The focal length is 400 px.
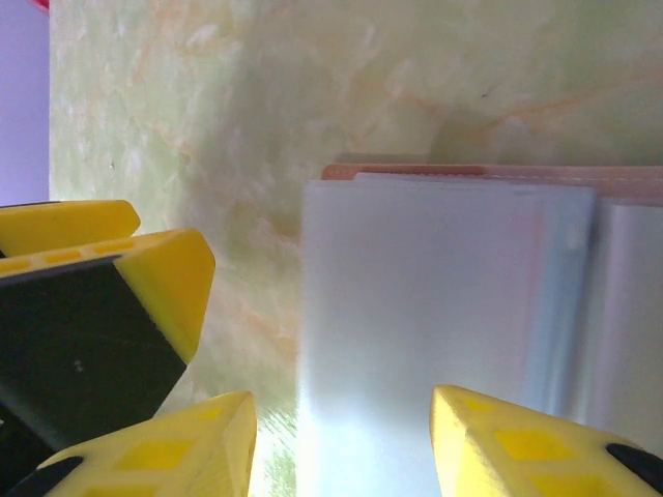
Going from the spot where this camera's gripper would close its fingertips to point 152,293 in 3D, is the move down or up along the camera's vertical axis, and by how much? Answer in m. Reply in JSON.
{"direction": "up", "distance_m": 0.025}

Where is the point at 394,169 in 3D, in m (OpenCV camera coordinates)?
(0.019, -0.026, 0.129)

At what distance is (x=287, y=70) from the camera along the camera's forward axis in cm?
16.1

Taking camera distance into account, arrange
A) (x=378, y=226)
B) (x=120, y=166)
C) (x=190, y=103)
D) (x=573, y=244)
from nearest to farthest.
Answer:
1. (x=573, y=244)
2. (x=378, y=226)
3. (x=190, y=103)
4. (x=120, y=166)

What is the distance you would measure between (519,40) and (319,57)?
73 mm

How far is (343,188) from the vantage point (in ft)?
0.441

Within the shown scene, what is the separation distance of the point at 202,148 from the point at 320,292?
0.363 ft

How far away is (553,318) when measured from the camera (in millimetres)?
95

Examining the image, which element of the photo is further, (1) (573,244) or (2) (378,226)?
(2) (378,226)

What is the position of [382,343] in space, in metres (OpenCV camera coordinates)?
(0.015, 0.030, 0.129)

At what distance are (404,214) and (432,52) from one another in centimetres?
4.8

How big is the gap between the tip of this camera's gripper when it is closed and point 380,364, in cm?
4.0

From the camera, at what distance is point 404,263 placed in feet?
0.392

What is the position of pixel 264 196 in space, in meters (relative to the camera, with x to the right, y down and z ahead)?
(-0.030, -0.023, 0.176)

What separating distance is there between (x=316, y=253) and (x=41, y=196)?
1.639 feet

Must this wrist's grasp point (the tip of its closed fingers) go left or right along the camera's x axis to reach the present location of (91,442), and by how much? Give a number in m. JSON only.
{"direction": "left", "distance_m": 0.044}

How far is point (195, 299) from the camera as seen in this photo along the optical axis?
11.6 cm

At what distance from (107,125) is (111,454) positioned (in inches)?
11.83

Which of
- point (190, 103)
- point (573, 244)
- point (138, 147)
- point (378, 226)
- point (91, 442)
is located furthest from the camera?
point (138, 147)

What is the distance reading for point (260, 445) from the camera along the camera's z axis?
7.62 inches

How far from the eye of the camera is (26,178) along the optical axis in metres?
0.477

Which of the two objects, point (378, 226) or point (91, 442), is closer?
point (91, 442)

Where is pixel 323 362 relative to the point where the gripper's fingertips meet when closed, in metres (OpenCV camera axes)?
(-0.006, 0.007, 0.060)

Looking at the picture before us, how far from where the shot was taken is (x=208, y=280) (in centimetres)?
12.6

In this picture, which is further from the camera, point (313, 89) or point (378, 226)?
point (313, 89)

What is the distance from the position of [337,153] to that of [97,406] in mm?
105

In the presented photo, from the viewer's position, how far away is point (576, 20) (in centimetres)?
9.2
